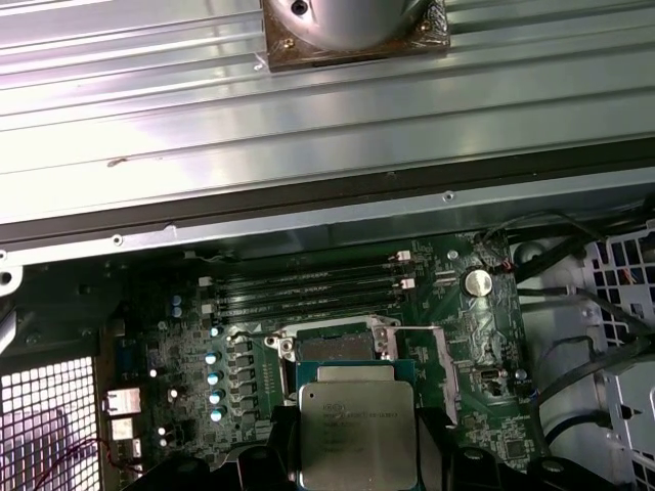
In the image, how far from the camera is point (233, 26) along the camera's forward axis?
13.85 inches

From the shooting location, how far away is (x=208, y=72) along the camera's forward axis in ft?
1.140

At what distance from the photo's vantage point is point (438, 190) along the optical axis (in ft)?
0.543

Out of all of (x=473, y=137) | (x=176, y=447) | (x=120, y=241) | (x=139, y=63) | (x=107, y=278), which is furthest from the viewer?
(x=139, y=63)

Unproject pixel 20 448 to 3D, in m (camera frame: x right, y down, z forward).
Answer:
(-0.161, 0.104, 0.210)

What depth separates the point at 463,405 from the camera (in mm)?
297

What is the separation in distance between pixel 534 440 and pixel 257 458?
0.267 meters

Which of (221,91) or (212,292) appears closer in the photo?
(212,292)

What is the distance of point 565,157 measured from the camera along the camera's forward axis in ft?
0.540

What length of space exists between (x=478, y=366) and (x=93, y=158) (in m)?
0.356

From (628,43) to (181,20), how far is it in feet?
1.254

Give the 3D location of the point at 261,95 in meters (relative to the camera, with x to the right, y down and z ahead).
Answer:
(-0.056, -0.132, 0.342)

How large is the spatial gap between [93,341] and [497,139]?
1.119ft

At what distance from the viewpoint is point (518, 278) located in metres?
0.318

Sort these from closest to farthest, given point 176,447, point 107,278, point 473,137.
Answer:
point 107,278, point 176,447, point 473,137

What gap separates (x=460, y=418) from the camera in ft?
0.972

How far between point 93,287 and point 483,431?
0.925 feet

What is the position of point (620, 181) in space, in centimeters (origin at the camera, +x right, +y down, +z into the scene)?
(12.0, -2.8, 16.4)

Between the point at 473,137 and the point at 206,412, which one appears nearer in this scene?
the point at 206,412

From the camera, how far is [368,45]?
1.095 feet

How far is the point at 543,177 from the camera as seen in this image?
16.4 cm

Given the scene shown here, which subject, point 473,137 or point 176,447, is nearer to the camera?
point 176,447
